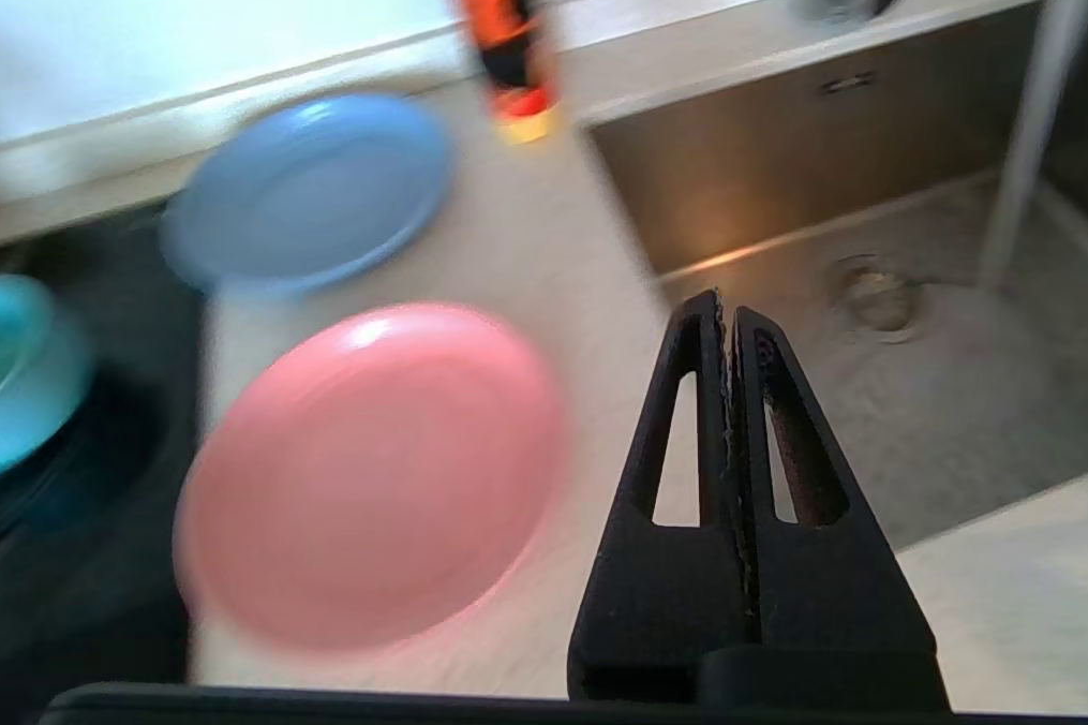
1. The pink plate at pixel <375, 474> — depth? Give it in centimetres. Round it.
40cm.
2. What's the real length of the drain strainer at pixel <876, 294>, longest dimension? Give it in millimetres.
99mm.
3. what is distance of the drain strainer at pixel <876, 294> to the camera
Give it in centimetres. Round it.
71cm.
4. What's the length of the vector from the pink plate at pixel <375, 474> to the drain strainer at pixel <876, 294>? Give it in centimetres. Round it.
51cm.
